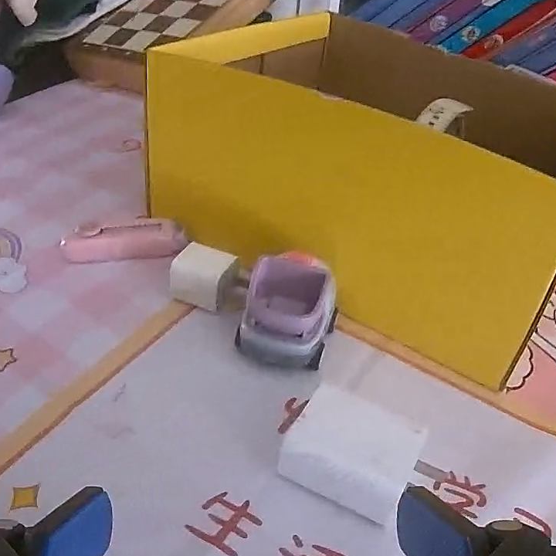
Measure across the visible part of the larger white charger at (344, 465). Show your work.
Actual size ≈ 4.4 cm
Edge pixels: (328, 499), (375, 403)
Size in pixels = √((375 - 328)² + (499 - 403)²) = 107 px
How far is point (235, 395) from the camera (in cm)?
26.8
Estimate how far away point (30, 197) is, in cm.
38.8
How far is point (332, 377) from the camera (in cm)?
28.0
